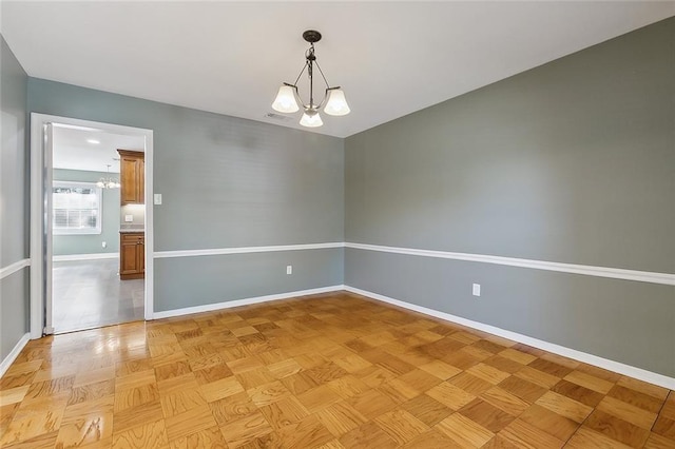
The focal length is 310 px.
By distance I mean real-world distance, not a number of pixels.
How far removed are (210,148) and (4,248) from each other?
2082 millimetres

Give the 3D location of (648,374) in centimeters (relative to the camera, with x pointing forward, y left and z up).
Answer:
(216, -219, -106)

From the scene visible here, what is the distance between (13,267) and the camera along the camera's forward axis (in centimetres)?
248

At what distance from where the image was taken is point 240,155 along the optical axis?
158 inches

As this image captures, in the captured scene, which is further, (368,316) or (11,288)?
(368,316)

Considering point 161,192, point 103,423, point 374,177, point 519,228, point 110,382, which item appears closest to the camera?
point 103,423

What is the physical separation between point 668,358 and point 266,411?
2.68 meters

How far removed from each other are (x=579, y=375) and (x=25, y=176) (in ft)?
16.2

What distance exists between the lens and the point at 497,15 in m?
2.01

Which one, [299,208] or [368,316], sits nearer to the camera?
[368,316]

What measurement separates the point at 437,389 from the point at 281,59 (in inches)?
110

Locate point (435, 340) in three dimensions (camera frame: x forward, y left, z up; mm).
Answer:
(2893, -919, -1098)

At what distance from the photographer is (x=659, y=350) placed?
2.12 metres

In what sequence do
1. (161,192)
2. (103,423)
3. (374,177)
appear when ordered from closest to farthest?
1. (103,423)
2. (161,192)
3. (374,177)

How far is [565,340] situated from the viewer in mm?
2557

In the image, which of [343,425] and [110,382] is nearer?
[343,425]

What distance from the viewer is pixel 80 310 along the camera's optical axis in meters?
3.78

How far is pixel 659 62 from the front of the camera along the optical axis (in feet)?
6.93

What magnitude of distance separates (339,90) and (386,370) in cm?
209

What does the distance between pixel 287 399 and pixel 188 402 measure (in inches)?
24.0

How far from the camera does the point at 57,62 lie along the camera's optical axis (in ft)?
8.60

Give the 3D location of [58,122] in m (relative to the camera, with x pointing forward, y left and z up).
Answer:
(2.98, 2.71, 0.99)

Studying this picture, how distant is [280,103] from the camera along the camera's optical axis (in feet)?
7.06
